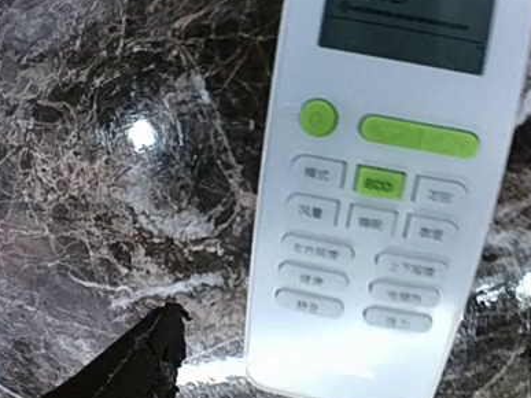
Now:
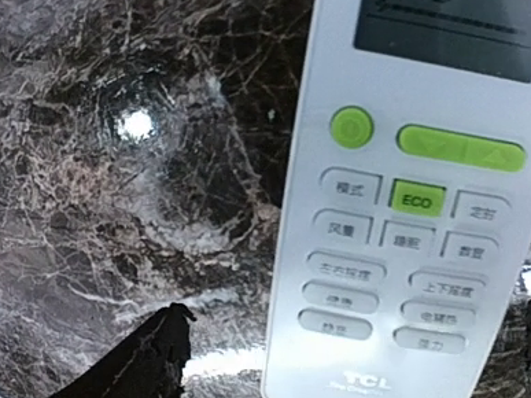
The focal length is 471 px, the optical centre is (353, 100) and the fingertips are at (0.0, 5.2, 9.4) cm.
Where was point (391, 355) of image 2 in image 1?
[362, 333]
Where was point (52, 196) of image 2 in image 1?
[54, 189]
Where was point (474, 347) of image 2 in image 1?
[439, 326]
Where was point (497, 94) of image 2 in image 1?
[450, 85]
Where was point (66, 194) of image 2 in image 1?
[66, 186]
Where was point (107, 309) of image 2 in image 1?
[104, 295]
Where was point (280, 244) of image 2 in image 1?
[257, 227]
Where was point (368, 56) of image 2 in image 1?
[331, 54]
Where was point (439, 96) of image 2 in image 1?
[397, 89]
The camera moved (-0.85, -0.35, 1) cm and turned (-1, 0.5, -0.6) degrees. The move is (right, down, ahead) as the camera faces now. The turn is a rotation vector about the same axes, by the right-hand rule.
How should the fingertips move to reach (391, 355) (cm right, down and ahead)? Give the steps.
Match in image 1: (362, 333)
Lens distortion: too large to triangulate
Depth ≈ 10.2 cm
Right of the camera ≈ 0.9 cm
Down from the camera ≈ 6.1 cm
Offset = (right, down, depth) - fingertips = (0.9, 6.1, 10.2) - (0.0, 5.2, 9.4) = (0.9, 0.9, 0.8) cm
Between the fingers? maybe
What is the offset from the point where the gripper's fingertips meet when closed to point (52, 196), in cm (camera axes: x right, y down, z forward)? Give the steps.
Match in image 1: (54, 189)
Lens distortion: too large to triangulate
Depth ≈ 12.1 cm
Right of the camera ≈ -9.1 cm
Down from the camera ≈ 2.9 cm
Offset = (right, down, depth) - fingertips = (-9.1, 2.9, 12.1) - (0.0, 5.2, 9.4) = (-9.1, -2.3, 2.7) cm
Between the fingers? no
